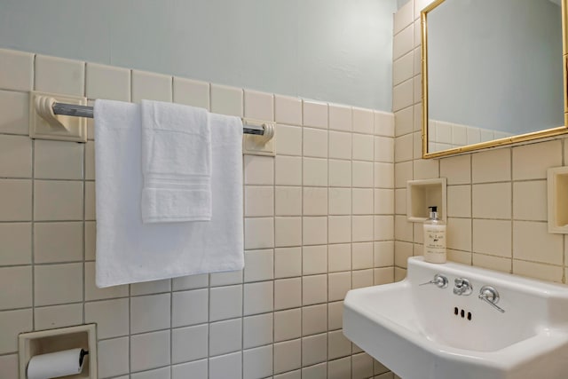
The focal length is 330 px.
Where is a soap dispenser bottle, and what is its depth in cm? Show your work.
Pixel: (434, 238)
Endpoints: (433, 207), (435, 263)
Span in pixels = √((435 − 433)² + (263 − 207)²) = 56 px
Physical span ≈ 16.8 cm
Distance = focal length × physical span / span in pixels = 330 × 16.8 / 56 = 99.0 cm
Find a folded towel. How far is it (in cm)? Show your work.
Pixel: (161, 239)
Endpoints: (96, 102), (206, 271)
Span in pixels = √((206 − 96)² + (271 − 102)²) = 202 px
Physical span ≈ 48.5 cm
Distance = focal length × physical span / span in pixels = 330 × 48.5 / 202 = 79.2 cm
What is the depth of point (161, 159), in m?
0.807
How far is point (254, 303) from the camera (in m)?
1.017
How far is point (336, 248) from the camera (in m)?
1.133
